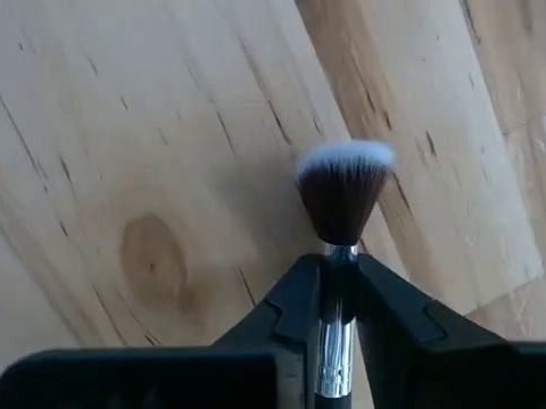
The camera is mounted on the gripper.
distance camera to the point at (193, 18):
7.6 centimeters.
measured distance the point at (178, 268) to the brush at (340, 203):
4.0 centimeters.
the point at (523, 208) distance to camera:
8.9 centimeters.
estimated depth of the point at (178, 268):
8.5 centimeters.
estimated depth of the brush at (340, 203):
8.3 centimeters.
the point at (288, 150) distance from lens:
8.2 centimeters.
